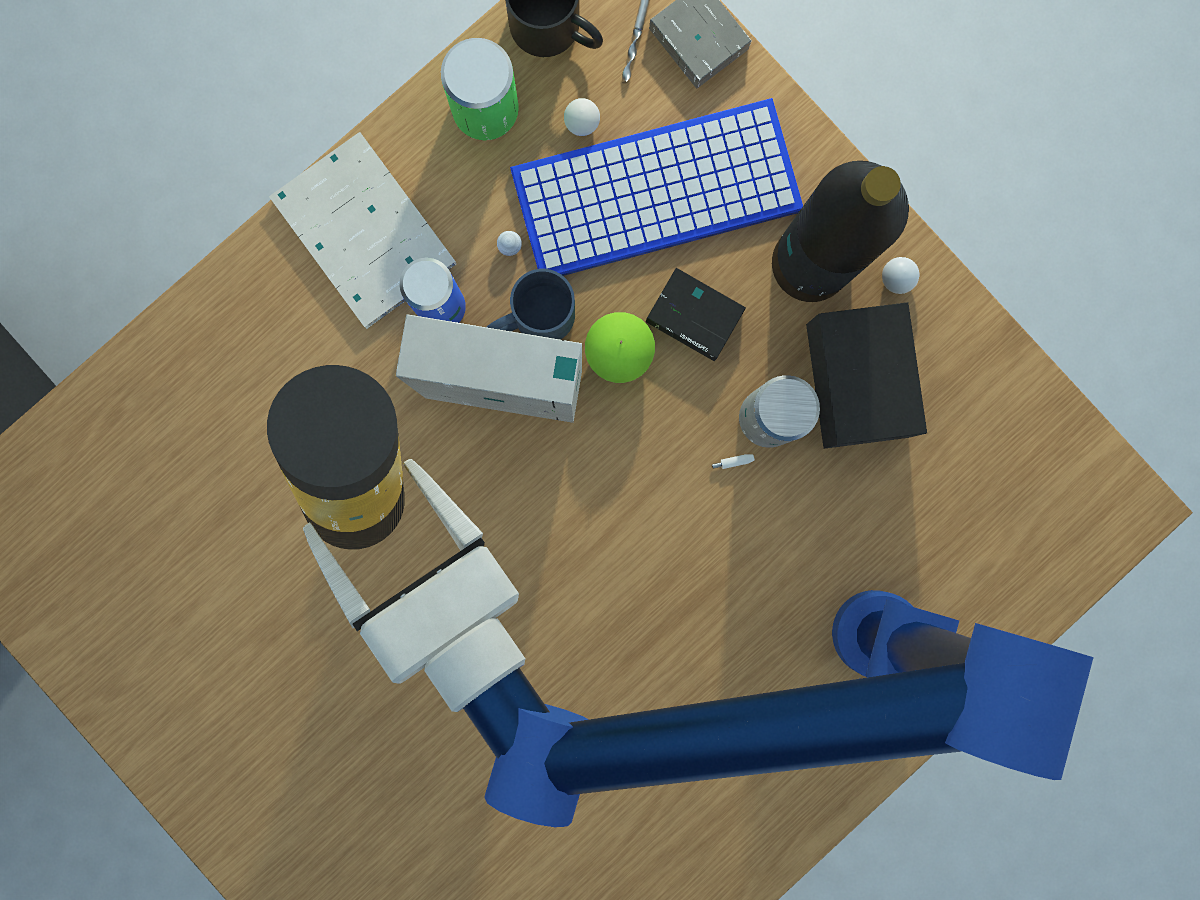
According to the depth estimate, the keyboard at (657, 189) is 1.28 m from the camera.
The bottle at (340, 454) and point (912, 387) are 0.66 m apart.
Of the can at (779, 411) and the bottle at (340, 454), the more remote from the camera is the can.
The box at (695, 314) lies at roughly 1.26 m from the camera.
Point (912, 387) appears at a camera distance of 1.22 m.
